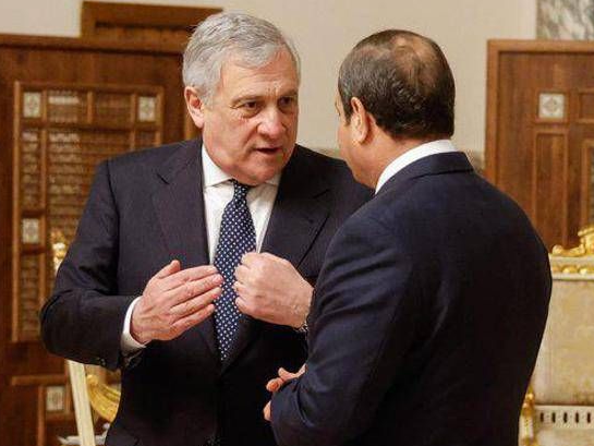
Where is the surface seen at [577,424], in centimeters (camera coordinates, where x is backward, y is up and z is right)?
(-984, -73, 102)

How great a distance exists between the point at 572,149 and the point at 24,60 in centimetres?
261

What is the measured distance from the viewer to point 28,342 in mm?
12746

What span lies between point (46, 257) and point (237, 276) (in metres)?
8.19

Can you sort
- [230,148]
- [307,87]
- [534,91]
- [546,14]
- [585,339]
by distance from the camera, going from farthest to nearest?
[307,87]
[546,14]
[534,91]
[585,339]
[230,148]

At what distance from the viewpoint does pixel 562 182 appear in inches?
475

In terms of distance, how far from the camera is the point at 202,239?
5.11m

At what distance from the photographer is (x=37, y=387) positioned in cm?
1276

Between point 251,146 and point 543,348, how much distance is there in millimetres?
4958

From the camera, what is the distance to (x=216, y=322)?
505 centimetres

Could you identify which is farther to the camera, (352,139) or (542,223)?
(542,223)

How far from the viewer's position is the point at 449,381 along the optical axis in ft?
13.0

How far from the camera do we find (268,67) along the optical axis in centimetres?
500

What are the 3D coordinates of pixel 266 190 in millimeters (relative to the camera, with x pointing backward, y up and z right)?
(-5281, 64, -59)

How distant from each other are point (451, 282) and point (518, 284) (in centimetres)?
21

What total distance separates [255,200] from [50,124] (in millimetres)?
7616

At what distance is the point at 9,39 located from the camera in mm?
12561

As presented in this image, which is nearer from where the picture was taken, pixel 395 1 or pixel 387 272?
pixel 387 272

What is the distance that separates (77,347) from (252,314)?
52 centimetres

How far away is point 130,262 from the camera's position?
16.9 ft

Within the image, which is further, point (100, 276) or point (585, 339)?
point (585, 339)

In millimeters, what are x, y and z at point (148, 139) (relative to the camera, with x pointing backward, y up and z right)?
(-13144, 406, -718)

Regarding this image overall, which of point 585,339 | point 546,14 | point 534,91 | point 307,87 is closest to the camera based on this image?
point 585,339
